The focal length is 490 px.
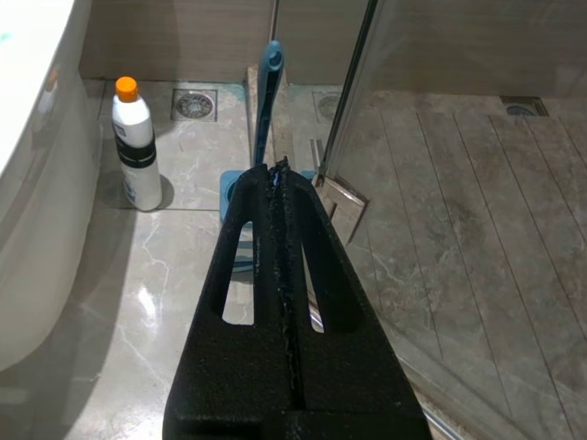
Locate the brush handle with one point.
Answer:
(267, 103)

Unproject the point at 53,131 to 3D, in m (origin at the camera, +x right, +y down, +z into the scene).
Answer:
(-0.267, -0.098, 0.500)

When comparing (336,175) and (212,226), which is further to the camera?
(212,226)

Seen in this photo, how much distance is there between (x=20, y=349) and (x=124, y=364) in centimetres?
15.2

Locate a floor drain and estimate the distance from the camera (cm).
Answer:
(194,105), 104.1 cm

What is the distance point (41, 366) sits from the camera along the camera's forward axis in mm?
683

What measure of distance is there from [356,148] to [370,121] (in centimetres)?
3.9

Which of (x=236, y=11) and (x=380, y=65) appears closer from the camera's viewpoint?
(x=380, y=65)

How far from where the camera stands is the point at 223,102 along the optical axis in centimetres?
104.4

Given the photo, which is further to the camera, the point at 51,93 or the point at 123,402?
the point at 123,402

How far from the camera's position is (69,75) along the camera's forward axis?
53.4cm

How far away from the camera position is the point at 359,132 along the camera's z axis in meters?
0.48

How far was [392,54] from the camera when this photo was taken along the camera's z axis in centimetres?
40.7

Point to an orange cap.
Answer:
(127, 89)

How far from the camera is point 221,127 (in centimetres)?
99.9

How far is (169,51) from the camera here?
1.01 meters

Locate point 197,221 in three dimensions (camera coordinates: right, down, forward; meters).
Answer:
(-0.178, 0.002, 0.870)

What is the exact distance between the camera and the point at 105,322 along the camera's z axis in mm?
739

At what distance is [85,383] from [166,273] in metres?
0.21

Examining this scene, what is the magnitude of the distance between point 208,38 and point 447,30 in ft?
2.41
